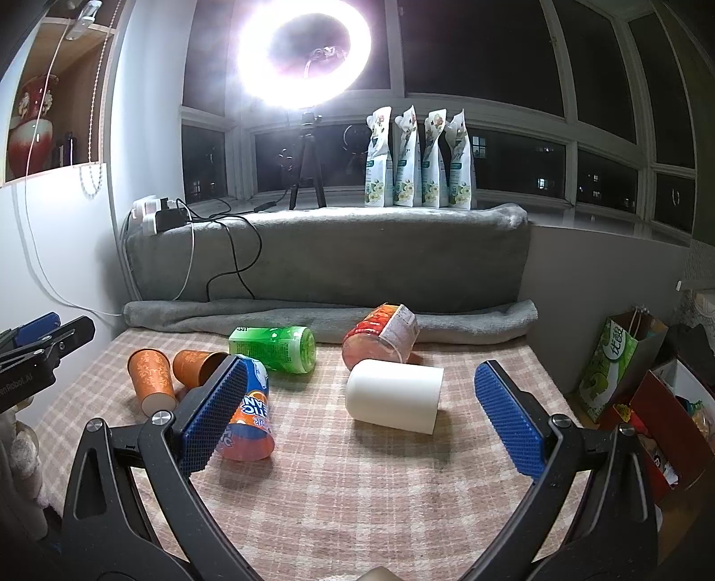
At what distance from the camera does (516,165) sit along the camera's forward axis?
1063mm

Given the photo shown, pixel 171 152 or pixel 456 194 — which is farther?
pixel 171 152

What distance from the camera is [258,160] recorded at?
114.5 centimetres

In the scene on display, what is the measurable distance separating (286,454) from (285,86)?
1.973 feet

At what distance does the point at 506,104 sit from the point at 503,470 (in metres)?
1.344

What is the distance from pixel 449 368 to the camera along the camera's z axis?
1.206ft

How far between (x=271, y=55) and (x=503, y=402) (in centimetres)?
65.3

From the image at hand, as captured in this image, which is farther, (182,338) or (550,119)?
(550,119)

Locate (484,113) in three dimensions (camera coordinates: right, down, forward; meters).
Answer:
(0.554, -0.745, 0.962)

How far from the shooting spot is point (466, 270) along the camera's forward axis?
1.424ft

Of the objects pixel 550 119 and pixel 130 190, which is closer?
pixel 130 190

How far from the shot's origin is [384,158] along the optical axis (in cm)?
53.8

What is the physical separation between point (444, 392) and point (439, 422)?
53 mm

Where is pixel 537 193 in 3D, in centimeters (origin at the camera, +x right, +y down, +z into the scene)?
(87.6, -43.6, 109.7)

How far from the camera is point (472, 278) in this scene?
438 millimetres

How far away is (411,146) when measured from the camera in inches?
20.74

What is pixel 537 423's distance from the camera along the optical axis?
2.48 inches

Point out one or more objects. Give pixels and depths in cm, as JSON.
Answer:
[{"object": "white cup", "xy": [396, 396], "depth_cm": 24.9}]
